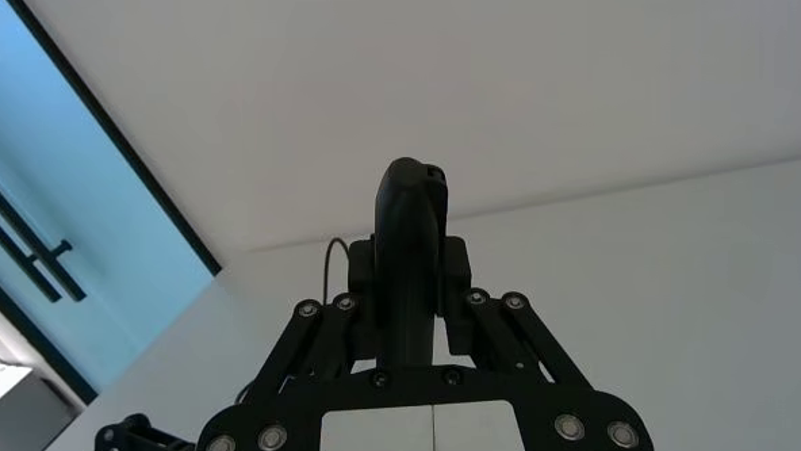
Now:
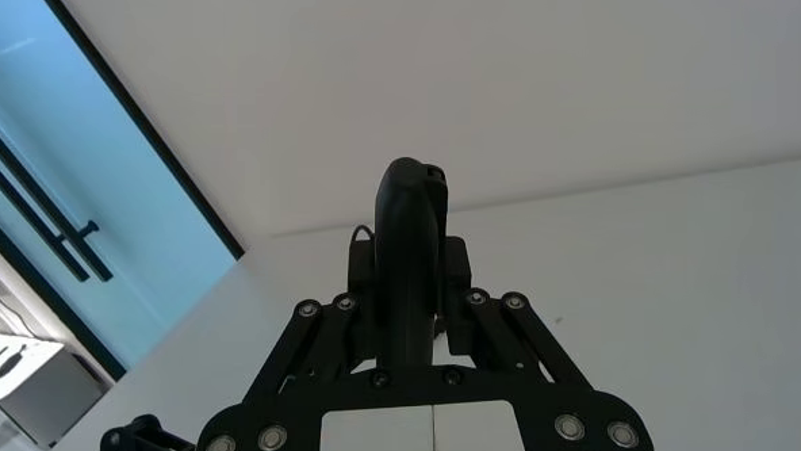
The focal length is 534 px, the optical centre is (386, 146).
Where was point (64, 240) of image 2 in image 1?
[35, 260]
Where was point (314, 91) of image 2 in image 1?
[291, 108]
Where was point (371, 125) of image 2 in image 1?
[346, 140]
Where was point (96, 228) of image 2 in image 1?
[69, 247]
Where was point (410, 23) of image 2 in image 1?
[383, 43]
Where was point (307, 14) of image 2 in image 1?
[284, 34]
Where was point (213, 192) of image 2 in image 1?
[189, 209]
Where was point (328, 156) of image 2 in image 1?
[304, 171]
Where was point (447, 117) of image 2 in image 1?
[419, 132]
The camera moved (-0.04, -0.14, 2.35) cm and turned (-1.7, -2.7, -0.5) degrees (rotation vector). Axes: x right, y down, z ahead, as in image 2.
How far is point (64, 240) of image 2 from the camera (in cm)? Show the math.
Match in image 1: (35, 260)
Lens distortion: small
Without the rotation = (35, 260) rotated by (1.7, 2.7, 0.5) degrees = (71, 238)
Shift in x = 71 − 64 = 7 px, too small to triangulate
Depth by eye ≈ 124.7 cm
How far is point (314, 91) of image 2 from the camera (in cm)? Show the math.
Match in image 1: (291, 108)
Lens distortion: small
Without the rotation = (291, 108) rotated by (1.7, 2.7, 0.5) degrees = (317, 92)
Shift in x = 317 − 314 = 3 px, too small to triangulate
Depth by eye ≈ 67.4 cm
